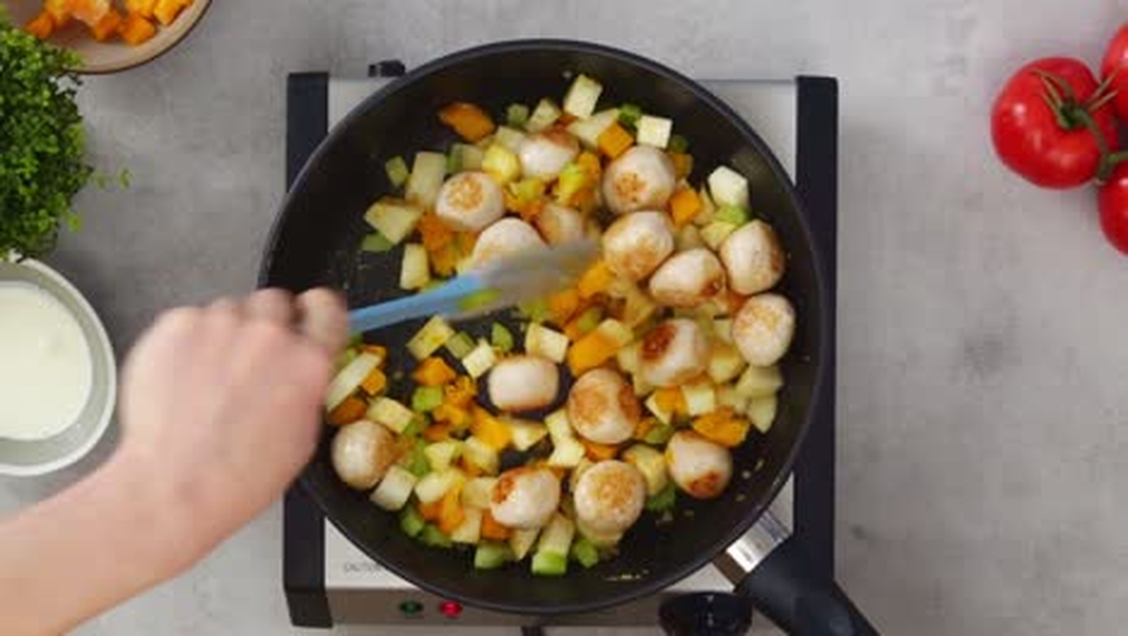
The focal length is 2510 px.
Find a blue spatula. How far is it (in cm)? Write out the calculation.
Location: (488, 287)
Edges: (353, 326), (598, 251)
Size in pixels = sqrt((598 - 353)**2 + (326 - 251)**2) = 256 px
Real size ~ 11.8 cm
Depth = focal length * real size / size in pixels = 2510 * 11.8 / 256 = 115.7 cm
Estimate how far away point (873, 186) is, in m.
1.370
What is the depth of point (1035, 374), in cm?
137.1
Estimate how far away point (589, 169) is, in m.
1.283
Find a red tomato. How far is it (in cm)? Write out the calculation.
Location: (1052, 126)
Edges: (1040, 61), (1061, 186)
Size in pixels = sqrt((1061 - 1040)**2 + (186 - 61)**2) = 127 px
Real size ~ 6.7 cm
Depth = focal length * real size / size in pixels = 2510 * 6.7 / 127 = 132.4 cm
